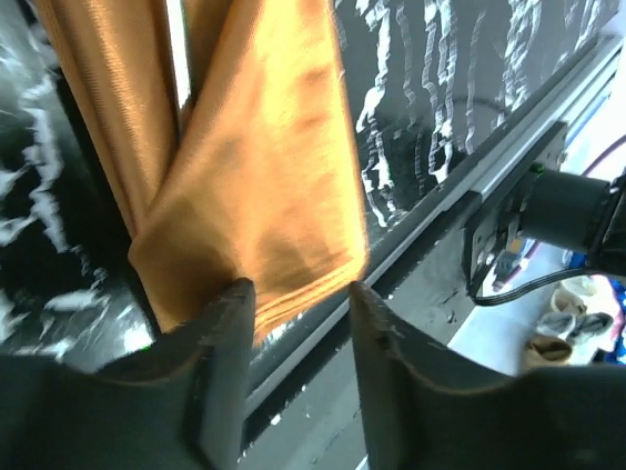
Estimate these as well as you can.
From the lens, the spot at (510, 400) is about 3.9 cm away.
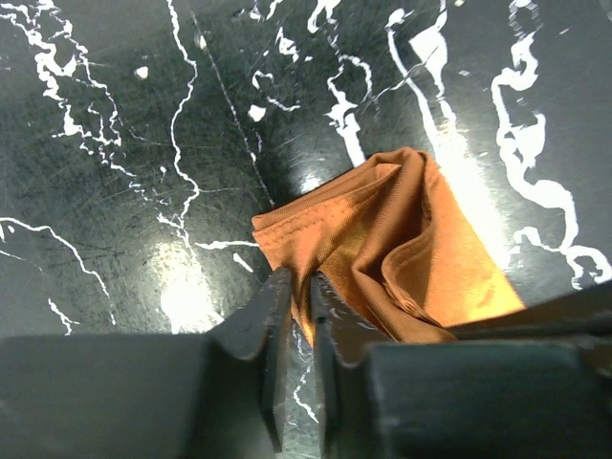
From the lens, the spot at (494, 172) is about 17.0 cm away.
